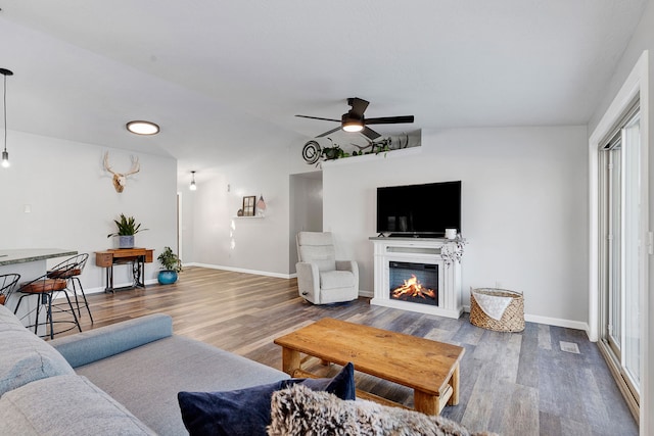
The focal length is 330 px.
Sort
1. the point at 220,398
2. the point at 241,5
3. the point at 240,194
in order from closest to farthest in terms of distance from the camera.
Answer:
the point at 220,398
the point at 241,5
the point at 240,194

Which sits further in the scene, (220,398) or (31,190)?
(31,190)

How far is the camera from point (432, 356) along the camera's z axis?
2014mm

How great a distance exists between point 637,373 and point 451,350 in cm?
143

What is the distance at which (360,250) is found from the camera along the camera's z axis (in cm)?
538

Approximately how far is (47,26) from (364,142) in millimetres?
4389

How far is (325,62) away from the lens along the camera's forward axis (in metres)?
2.69

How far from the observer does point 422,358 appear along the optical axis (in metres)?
1.98

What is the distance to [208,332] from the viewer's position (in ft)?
11.6

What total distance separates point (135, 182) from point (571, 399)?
670 cm

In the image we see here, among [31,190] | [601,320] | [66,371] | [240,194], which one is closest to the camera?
[66,371]

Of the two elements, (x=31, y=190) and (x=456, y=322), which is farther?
(x=31, y=190)

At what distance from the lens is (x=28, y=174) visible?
4848 millimetres

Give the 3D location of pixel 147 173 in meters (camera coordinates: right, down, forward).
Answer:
(-3.38, -0.85, 6.20)

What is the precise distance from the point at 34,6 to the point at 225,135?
3.66 m

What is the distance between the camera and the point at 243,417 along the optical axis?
719mm

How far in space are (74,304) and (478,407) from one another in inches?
212

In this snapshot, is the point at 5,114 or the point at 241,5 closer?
the point at 241,5

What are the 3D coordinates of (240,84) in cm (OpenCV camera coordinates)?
(-87, -135, 332)

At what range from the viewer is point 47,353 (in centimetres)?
106

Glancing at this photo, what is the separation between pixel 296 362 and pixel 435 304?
8.46 feet

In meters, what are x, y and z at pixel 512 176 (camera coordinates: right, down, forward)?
(2.28, -0.52, 4.05)

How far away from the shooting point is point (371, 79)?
2.94 m
